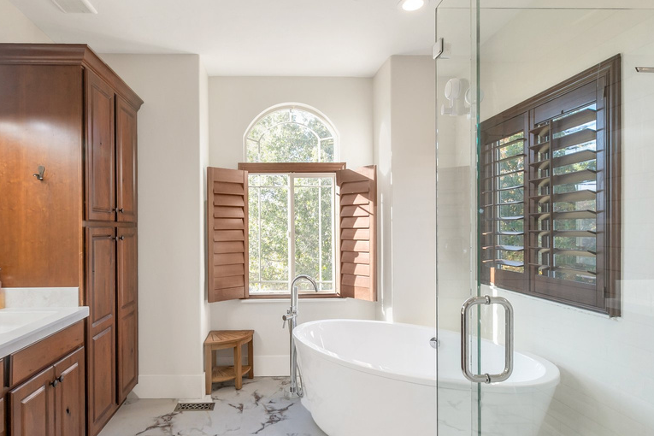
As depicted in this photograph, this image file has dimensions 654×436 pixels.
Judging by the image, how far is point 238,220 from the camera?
3239mm

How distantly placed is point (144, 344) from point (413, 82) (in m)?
2.98

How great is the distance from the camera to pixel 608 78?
0.97 metres

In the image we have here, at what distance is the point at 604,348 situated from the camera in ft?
3.15

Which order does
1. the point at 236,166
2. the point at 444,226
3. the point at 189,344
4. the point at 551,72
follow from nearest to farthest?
1. the point at 551,72
2. the point at 444,226
3. the point at 189,344
4. the point at 236,166

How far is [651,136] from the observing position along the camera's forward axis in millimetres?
954

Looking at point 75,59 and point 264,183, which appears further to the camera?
point 264,183

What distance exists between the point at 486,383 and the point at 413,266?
80.7 inches

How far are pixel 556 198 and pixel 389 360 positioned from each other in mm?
2098

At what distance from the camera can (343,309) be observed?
3411 millimetres

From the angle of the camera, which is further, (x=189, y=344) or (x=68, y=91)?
(x=189, y=344)

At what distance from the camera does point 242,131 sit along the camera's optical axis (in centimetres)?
343

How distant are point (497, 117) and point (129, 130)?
8.35 ft

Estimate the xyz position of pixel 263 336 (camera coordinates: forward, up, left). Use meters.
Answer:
(3.32, -1.08, 0.58)

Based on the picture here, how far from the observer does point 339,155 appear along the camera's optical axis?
3531 millimetres

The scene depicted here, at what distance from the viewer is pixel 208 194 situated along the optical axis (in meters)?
3.08

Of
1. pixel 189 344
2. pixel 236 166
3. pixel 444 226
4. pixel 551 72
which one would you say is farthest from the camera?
pixel 236 166

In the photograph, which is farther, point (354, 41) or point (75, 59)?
point (354, 41)

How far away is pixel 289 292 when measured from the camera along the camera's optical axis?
3458 mm

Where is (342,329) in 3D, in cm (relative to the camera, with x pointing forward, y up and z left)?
(285, -86, -11)

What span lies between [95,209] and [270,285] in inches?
68.8

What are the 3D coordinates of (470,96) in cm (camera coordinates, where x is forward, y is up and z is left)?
(114, 35, -41)

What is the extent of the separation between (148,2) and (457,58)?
6.52ft
